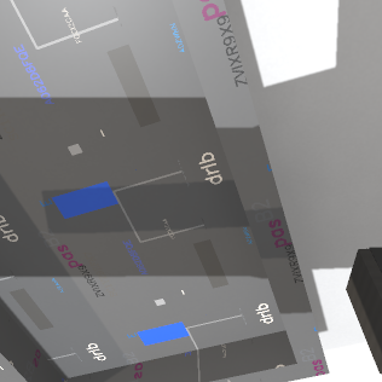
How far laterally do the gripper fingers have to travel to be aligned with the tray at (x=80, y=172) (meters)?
The TCP must translate sideways to align with the tray, by 0.010 metres to the left.
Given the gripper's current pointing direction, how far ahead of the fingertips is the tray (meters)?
The approach depth from the fingertips to the tray is about 0.017 metres.
